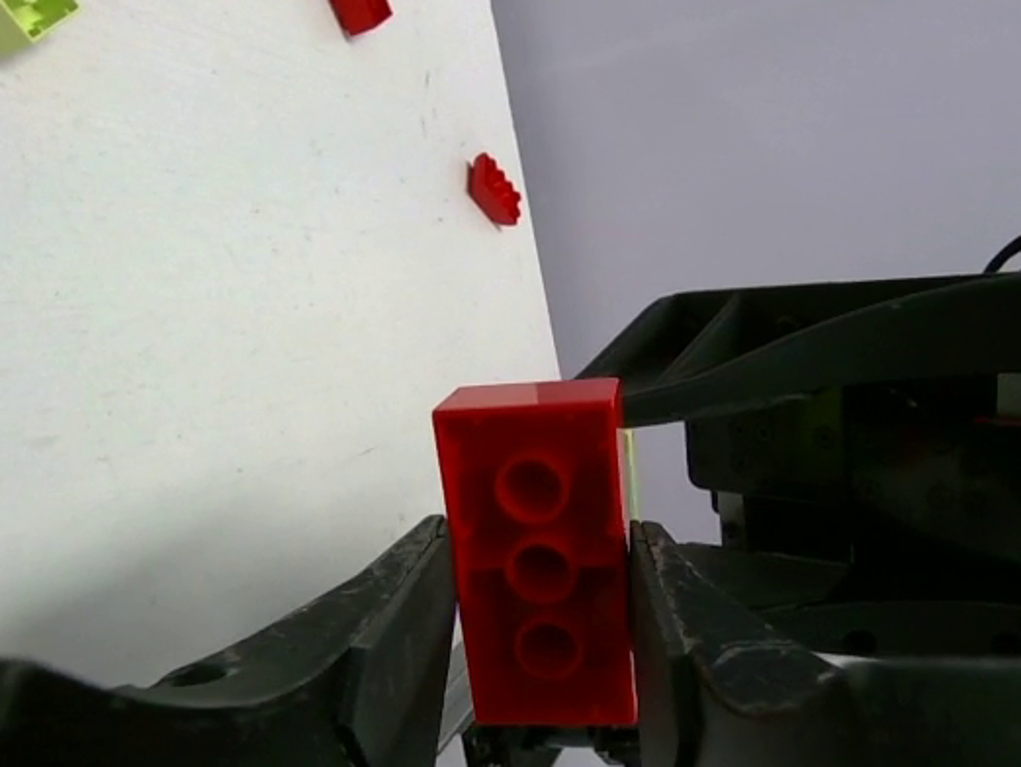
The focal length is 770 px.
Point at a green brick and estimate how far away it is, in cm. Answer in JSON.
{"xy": [8, 10], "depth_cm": 26.2}
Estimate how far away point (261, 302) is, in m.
0.395
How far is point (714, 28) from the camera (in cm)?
72.3
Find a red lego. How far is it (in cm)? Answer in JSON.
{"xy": [527, 451], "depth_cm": 13.2}
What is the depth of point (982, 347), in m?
0.167
